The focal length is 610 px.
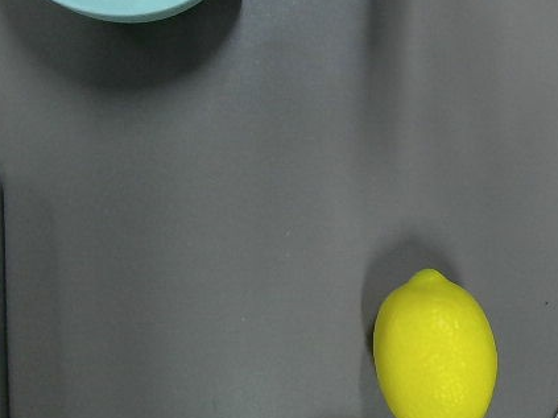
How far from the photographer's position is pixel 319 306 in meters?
0.357

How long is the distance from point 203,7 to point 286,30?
50 mm

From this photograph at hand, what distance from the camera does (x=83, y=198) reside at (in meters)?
0.349

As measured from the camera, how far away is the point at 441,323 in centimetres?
30.5

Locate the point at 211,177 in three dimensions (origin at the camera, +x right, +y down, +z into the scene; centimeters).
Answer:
(-3.9, -1.8, 35.5)

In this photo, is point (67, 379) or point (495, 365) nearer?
point (495, 365)

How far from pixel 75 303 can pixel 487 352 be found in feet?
0.726

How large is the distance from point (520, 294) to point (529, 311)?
0.039 feet

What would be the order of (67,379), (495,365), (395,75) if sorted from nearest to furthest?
(495,365), (67,379), (395,75)

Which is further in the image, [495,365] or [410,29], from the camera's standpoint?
[410,29]

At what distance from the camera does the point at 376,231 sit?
14.24 inches

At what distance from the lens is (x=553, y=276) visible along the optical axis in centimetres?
37.0

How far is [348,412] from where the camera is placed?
0.356m

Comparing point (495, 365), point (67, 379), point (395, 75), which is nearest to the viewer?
point (495, 365)

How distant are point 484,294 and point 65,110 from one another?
0.268 metres

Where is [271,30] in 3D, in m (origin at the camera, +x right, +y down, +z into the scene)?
(-0.005, -0.106, 0.362)

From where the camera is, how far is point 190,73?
0.357m

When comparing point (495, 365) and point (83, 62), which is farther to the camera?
point (83, 62)

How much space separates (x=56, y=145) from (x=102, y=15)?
0.085 metres

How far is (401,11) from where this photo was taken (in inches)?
14.53

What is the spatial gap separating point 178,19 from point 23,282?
171 mm

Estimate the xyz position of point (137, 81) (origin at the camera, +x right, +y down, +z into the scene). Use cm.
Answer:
(-8.1, -7.3, 35.4)

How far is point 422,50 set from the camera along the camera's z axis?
0.369m
